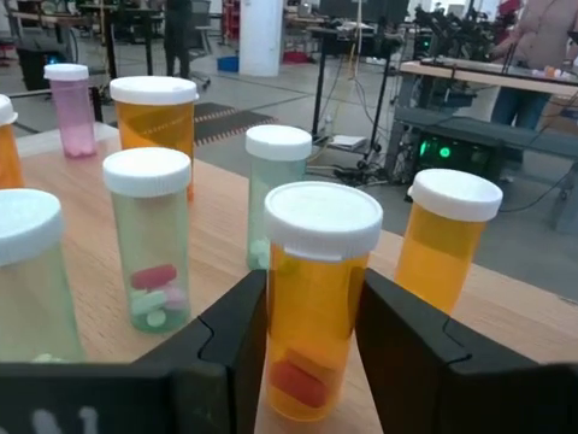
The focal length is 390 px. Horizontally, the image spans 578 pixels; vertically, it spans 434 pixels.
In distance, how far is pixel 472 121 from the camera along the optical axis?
2.206m

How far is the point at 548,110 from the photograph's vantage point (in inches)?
84.35

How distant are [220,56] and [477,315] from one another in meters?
5.246

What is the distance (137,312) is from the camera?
141 mm

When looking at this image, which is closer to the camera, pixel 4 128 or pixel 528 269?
pixel 4 128

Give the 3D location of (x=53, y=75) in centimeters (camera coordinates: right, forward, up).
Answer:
(-15.6, 24.8, 9.4)

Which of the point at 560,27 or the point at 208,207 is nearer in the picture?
the point at 208,207

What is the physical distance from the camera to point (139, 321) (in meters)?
0.142

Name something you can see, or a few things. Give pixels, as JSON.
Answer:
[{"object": "small orange bottle", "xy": [319, 306]}]

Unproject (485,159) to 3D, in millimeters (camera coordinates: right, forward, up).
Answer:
(1020, 2053, 296)

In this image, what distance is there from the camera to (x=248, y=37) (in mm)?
4590

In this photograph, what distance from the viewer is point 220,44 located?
4940 millimetres

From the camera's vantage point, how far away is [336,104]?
3391 mm

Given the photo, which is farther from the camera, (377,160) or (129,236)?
(377,160)

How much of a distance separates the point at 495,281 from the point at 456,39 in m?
2.548

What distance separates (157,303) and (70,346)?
34 millimetres

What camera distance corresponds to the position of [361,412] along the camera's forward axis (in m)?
0.121

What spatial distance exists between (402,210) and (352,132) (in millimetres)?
1009
